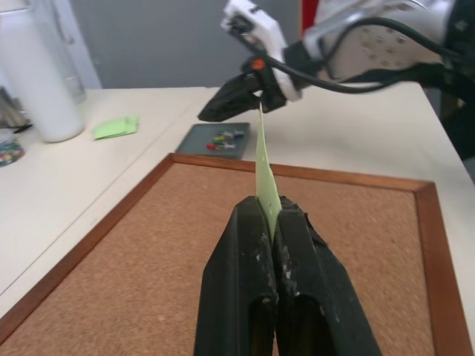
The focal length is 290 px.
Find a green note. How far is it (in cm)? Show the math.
Location: (126, 125)
Endpoints: (94, 132), (137, 123)
Size in pixels = √((137 − 94)² + (132 − 123)²) = 44 px
Physical size ≈ 7.4 cm
Distance from the camera = focal length × physical size / size in pixels = 290 × 7.4 / 44 = 48.8 cm
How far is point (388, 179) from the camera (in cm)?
28.9
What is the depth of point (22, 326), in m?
0.204
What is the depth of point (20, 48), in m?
0.408
